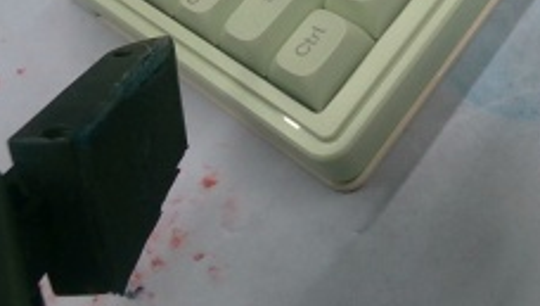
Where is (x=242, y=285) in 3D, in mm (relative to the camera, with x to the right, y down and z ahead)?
(-6, 34, 138)

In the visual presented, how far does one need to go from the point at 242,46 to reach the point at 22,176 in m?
0.066

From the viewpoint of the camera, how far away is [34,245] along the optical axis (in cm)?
7.9

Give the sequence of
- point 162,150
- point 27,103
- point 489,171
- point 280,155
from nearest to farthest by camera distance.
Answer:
point 162,150 < point 489,171 < point 280,155 < point 27,103

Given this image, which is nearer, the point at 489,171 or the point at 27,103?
the point at 489,171

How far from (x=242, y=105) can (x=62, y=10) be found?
118 millimetres

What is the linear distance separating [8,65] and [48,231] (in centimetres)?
15.5

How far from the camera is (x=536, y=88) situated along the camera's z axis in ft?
0.405

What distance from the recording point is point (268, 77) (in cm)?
13.0

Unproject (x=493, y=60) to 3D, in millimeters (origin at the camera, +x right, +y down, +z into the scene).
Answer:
(60, -25, 131)

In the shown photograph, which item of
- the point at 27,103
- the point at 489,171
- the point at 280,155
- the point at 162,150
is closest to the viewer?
the point at 162,150

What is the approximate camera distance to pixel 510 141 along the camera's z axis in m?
0.122

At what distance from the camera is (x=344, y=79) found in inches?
4.82

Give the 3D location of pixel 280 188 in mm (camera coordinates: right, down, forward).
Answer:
(3, 10, 144)

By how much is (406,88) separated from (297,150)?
0.101 feet

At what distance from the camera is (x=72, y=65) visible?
0.644 feet

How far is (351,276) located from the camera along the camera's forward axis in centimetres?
12.7

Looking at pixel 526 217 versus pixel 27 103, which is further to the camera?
pixel 27 103

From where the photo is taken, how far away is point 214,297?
14.1 centimetres

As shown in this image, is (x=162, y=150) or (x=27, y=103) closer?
(x=162, y=150)

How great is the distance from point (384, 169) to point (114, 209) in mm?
73

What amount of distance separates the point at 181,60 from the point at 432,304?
3.54 inches

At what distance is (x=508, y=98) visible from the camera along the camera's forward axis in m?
0.126
